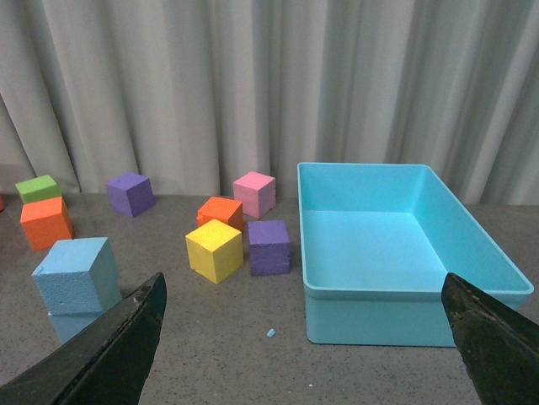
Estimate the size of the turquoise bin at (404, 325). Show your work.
True size ≈ 28.0 cm
Edges: (301, 253), (508, 257)
Apparent size = √((508 − 301)² + (257 − 253)²) = 207 px
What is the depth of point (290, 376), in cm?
36.6
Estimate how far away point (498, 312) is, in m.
0.079
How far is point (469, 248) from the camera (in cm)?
45.5
